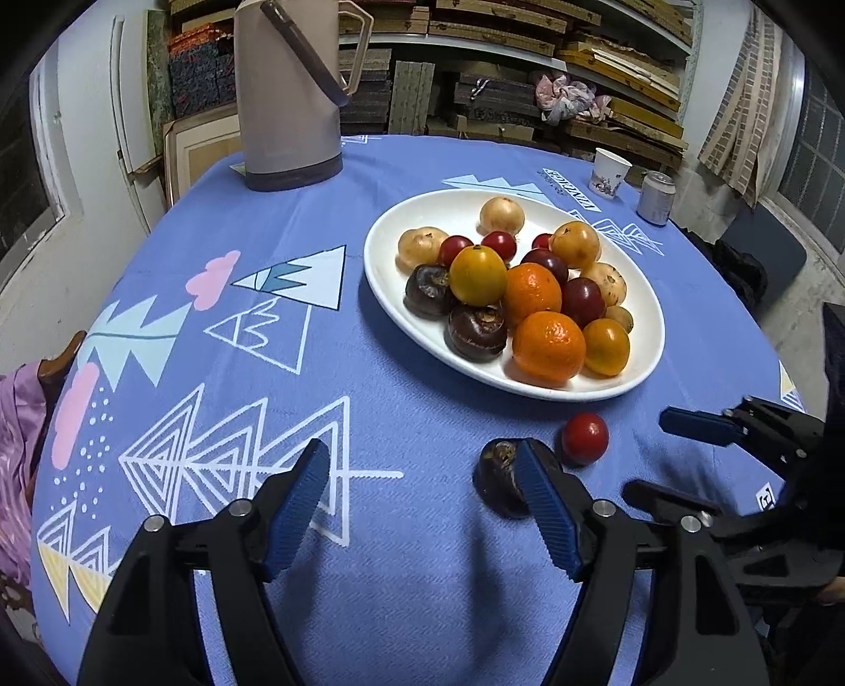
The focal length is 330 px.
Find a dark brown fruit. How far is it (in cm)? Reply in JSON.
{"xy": [476, 332], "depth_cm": 19.5}
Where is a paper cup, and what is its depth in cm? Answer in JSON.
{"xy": [611, 168], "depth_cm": 42.7}
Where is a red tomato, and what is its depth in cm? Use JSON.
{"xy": [500, 241], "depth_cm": 25.2}
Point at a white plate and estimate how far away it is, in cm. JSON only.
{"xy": [450, 210], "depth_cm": 30.6}
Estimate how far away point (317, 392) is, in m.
0.193
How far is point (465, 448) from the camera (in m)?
0.179
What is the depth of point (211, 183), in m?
0.397
